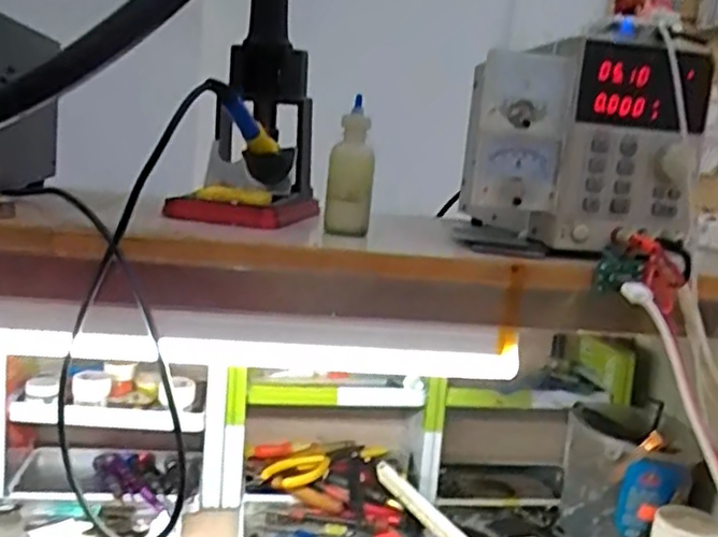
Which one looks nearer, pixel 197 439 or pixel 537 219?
pixel 537 219

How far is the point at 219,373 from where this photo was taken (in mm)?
676

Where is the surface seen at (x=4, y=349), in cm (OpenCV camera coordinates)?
(-23.7, 5.4, 48.6)

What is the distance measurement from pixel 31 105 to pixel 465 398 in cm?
52.8

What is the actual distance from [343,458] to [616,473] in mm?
274

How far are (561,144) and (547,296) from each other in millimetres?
111

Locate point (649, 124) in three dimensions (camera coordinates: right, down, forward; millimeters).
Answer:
(212, -106, 531)

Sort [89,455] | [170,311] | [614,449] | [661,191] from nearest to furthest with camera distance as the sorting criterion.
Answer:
1. [170,311]
2. [661,191]
3. [614,449]
4. [89,455]

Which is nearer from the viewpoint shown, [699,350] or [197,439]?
[699,350]

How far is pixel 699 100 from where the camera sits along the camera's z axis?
0.536m

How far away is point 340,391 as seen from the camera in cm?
72.0

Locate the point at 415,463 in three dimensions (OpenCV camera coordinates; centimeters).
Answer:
(5.9, 20.5, 76.4)

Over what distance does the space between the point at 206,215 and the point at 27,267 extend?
0.143 m

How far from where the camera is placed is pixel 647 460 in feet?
2.105

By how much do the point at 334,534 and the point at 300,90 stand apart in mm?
416

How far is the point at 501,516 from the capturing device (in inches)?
29.76

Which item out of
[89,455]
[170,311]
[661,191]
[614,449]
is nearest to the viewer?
[170,311]

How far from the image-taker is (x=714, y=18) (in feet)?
4.798

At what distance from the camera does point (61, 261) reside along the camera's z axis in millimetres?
464

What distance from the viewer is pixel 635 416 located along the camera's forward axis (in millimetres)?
737

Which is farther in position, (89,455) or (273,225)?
(89,455)

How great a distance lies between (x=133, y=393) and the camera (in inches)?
28.42

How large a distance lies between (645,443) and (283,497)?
349 millimetres
